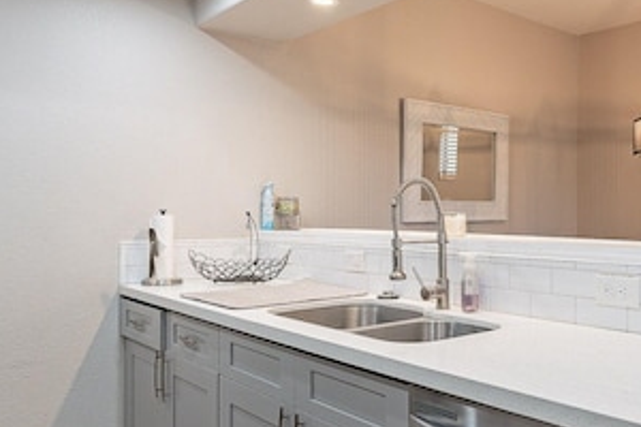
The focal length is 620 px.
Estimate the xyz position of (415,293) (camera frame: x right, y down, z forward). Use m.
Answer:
(0.38, 0.31, 2.35)

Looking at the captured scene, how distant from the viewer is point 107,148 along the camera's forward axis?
2976 millimetres

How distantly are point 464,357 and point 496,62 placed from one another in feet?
11.3

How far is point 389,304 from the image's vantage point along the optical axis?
7.52ft

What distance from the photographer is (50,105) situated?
2.85 meters

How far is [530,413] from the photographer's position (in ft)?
3.53

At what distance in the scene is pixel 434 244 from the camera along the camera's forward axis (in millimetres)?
2258

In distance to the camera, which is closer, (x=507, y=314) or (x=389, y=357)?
(x=389, y=357)

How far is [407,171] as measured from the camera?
3847 millimetres

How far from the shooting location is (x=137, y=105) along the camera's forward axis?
120 inches

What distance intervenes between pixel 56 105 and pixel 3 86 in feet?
0.67

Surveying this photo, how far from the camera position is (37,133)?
2.82 meters

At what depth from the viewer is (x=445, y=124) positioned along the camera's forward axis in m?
4.03

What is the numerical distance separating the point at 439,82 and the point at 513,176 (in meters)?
0.97

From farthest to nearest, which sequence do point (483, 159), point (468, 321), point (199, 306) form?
1. point (483, 159)
2. point (199, 306)
3. point (468, 321)

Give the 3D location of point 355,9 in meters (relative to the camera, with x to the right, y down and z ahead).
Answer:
(0.18, -0.97, 2.95)

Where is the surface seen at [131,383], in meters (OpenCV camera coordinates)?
(-0.83, 0.77, 2.92)

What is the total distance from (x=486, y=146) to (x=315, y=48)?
4.72 ft

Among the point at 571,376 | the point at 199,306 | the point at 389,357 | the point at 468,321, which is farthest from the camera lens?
the point at 199,306

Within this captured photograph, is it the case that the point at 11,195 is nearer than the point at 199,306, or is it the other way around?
the point at 199,306

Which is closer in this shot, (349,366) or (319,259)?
(349,366)

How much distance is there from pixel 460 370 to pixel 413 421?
18cm

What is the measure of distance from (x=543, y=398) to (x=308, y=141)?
8.67 ft
